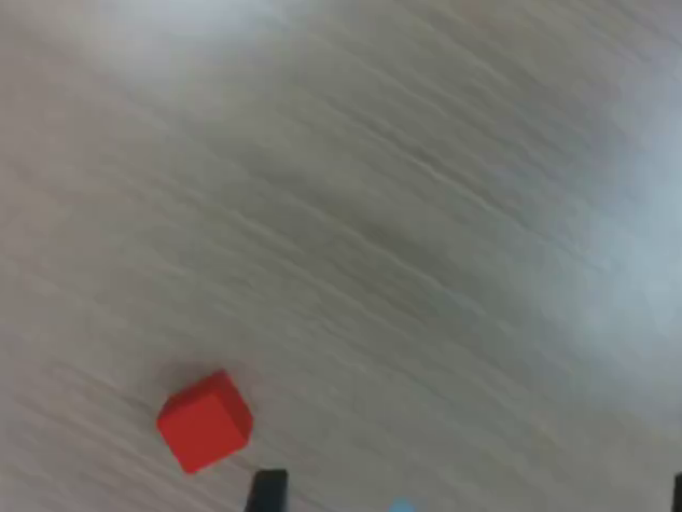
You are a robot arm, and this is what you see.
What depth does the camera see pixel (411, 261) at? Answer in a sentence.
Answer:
The camera is 10.4 inches from pixel (411, 261).
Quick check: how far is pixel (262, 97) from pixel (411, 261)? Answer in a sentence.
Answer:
I get 3.4 inches.
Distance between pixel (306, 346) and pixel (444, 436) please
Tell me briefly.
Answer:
Estimated: 2.8 inches.
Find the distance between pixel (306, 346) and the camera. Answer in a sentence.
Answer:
It's 10.5 inches away.
